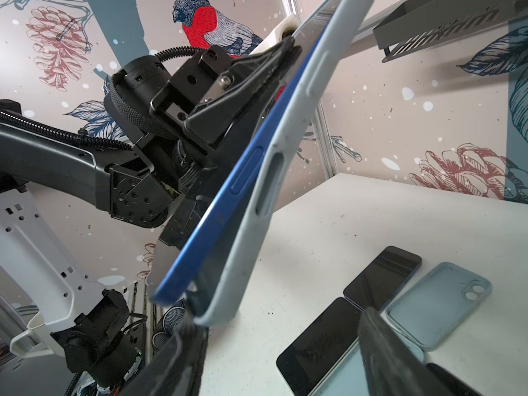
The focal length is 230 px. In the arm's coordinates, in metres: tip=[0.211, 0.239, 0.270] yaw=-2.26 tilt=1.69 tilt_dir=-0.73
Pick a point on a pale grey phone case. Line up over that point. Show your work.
Pale grey phone case: at (288, 155)
Where the gripper would land: (282, 318)
Error right in the picture: about 0.019 m
Error up in the picture: about 0.010 m
Picture right, in the arm's axes = (cos(yaw), sin(yaw)) = (cos(-2.26), sin(-2.26)) = (-0.636, -0.772)
Picture up, in the arm's axes = (-sin(yaw), cos(yaw)) = (0.772, -0.636)
Move = error right * picture right + error up * picture up = 0.019 * (-0.636, -0.772) + 0.010 * (0.772, -0.636) = (-0.004, -0.021) m
New position = tip + move = (0.211, 0.239) + (-0.004, -0.021) = (0.207, 0.218) m
Length of the move = sqrt((-0.004)^2 + (-0.021)^2) = 0.021 m
Lined up before moving (within 0.02 m)? 0.021 >= 0.02, so no
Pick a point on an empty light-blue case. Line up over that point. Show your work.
Empty light-blue case: at (437, 305)
Where the gripper would land: (282, 318)
Error right in the picture: about 0.169 m
Error up in the picture: about 0.196 m
Picture right, in the arm's axes = (cos(yaw), sin(yaw)) = (cos(-2.26), sin(-2.26)) = (-0.636, -0.772)
Picture up, in the arm's axes = (-sin(yaw), cos(yaw)) = (0.772, -0.636)
Move = error right * picture right + error up * picture up = 0.169 * (-0.636, -0.772) + 0.196 * (0.772, -0.636) = (0.044, -0.255) m
New position = tip + move = (0.211, 0.239) + (0.044, -0.255) = (0.255, -0.016) m
Length of the move = sqrt(0.044^2 + (-0.255)^2) = 0.259 m
Lined up before moving (within 0.02 m)? 0.259 >= 0.02, so no
